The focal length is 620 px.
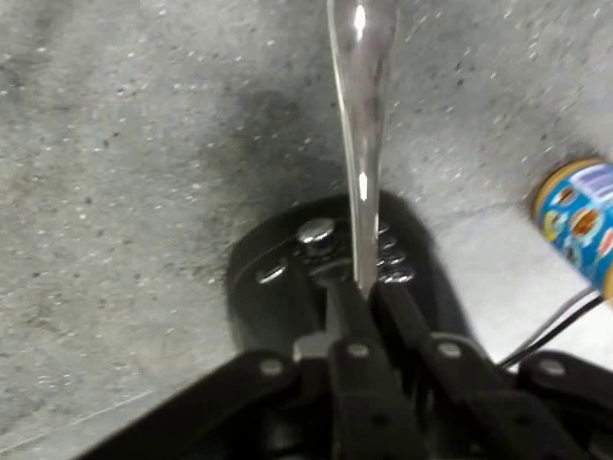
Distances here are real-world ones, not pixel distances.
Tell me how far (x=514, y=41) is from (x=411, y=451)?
391 millimetres

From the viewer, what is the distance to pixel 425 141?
17.85 inches

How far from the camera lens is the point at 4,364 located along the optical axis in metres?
0.484

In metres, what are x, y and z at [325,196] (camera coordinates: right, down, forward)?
(0.014, -0.025, 0.462)

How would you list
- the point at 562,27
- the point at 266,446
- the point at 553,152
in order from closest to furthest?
the point at 266,446 → the point at 562,27 → the point at 553,152

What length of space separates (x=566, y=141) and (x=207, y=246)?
0.278m

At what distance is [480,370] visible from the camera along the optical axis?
0.123 meters

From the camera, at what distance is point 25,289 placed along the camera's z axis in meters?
0.451

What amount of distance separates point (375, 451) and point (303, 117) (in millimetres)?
352

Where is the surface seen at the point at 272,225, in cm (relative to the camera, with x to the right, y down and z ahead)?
(-2.5, -0.3, 44.6)

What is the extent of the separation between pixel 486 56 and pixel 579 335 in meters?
0.307

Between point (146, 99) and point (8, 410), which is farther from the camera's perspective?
point (8, 410)

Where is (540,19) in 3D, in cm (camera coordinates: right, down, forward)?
(15.1, -13.6, 42.4)

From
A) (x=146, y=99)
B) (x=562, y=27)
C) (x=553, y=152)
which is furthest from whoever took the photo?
(x=553, y=152)

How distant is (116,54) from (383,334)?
0.961 ft

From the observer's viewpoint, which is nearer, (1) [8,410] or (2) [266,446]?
(2) [266,446]

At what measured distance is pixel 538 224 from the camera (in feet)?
1.643

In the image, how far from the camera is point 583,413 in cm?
11.6

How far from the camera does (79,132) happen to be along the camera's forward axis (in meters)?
0.397

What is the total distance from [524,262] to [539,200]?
65 mm

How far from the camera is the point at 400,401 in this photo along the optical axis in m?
0.104

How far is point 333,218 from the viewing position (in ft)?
1.379

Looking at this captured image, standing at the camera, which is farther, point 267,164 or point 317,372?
point 267,164
